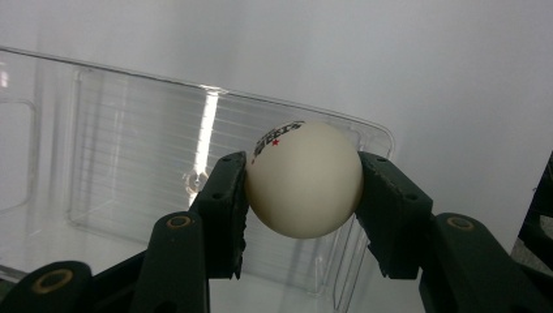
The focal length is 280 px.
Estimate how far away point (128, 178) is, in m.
0.255
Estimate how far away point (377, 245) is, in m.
0.080
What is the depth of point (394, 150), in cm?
21.8
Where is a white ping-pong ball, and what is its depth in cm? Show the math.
Position in the image: (304, 179)
Edge pixels: (304, 121), (304, 238)
Span in pixels = 238 − 121 = 117 px
Real span ≈ 3.7 cm
Depth = focal length × real span ÷ span in pixels = 280 × 3.7 ÷ 117 = 8.9 cm
